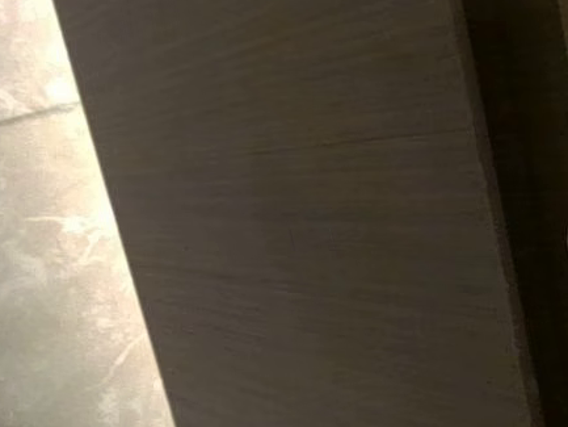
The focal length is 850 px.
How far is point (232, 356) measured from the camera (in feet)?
1.306

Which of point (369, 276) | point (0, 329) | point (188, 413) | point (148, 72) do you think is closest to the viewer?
point (369, 276)

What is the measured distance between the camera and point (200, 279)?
1.321 ft

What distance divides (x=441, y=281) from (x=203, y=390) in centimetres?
20.2

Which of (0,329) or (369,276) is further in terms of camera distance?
(0,329)

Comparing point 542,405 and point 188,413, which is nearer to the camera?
point 542,405

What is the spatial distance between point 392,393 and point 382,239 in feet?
0.196

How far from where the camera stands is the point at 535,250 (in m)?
0.243

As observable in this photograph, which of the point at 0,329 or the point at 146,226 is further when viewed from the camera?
the point at 0,329

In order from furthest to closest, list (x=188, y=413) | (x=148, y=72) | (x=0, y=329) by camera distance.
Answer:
(x=0, y=329), (x=188, y=413), (x=148, y=72)

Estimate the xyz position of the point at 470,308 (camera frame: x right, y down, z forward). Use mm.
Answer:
(56, 29, 264)

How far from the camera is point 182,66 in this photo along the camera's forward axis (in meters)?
0.360

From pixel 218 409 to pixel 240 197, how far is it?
131 millimetres

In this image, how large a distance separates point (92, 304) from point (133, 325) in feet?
0.134

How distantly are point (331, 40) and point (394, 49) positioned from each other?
28mm

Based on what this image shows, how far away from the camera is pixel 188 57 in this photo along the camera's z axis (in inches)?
13.93

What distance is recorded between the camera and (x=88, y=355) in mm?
671

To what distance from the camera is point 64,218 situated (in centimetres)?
66.0

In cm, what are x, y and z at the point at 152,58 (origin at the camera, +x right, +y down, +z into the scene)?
(-5.9, -6.8, 37.8)

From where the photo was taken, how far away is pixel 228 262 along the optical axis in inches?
14.86

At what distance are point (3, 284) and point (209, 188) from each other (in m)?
0.324

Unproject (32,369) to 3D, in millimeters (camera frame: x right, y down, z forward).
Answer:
(-197, 122, 643)

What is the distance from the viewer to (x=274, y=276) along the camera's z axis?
0.350 m
